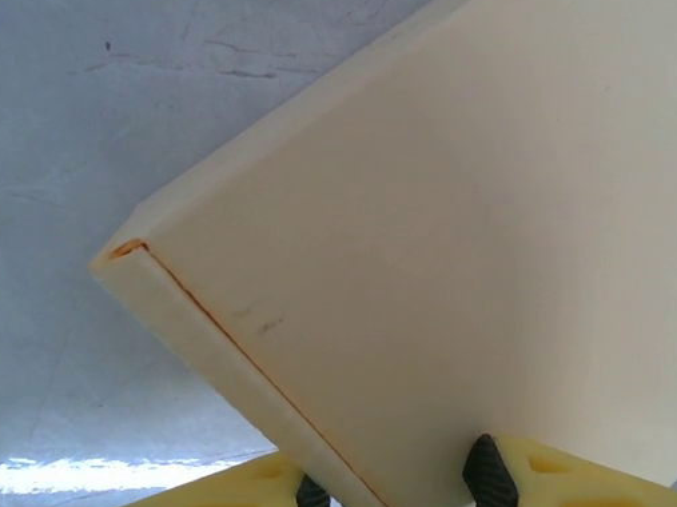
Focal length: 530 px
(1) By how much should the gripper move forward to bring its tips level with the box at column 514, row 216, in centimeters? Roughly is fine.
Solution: 1
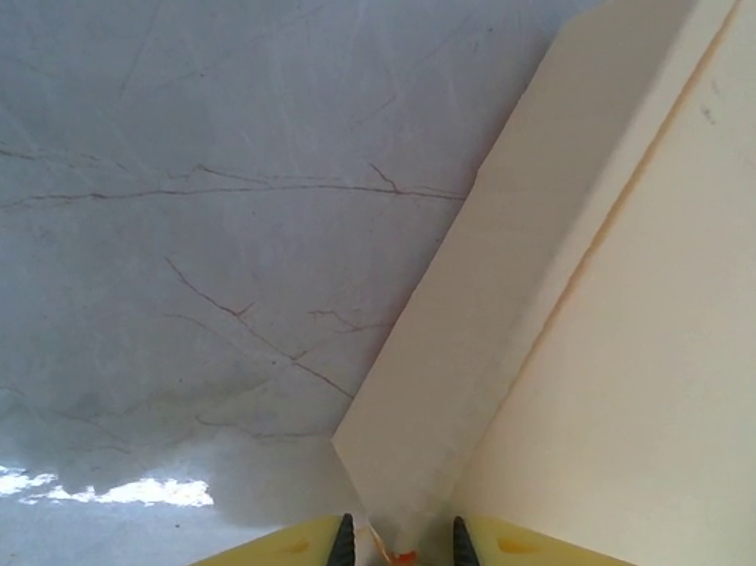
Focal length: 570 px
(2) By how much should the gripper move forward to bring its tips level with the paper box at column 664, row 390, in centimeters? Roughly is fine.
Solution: 2
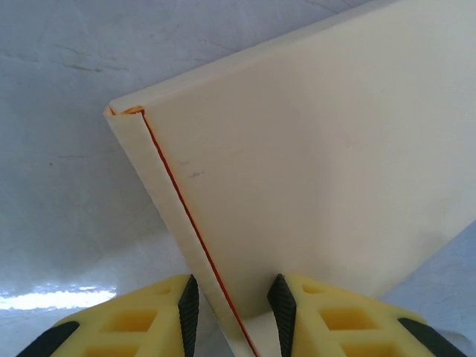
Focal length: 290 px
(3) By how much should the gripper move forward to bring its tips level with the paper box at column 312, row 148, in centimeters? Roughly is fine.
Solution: 1
